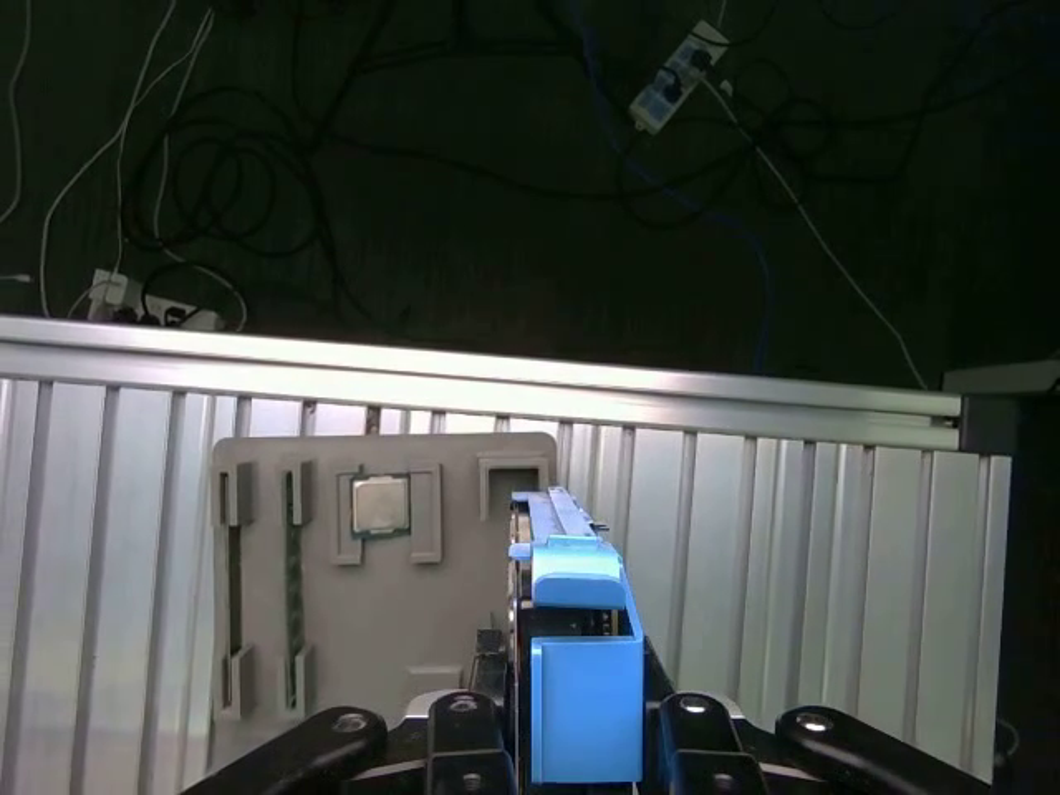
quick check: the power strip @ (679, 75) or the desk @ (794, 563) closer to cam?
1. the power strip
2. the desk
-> 2
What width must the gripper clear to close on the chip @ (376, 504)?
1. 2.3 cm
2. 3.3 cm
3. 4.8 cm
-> 2
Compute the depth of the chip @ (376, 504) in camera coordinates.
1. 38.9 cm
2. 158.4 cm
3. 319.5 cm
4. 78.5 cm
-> 1
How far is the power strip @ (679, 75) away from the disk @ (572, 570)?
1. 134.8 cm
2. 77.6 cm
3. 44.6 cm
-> 1
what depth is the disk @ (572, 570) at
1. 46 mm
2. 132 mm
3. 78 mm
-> 2
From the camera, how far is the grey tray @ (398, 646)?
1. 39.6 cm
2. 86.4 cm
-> 1
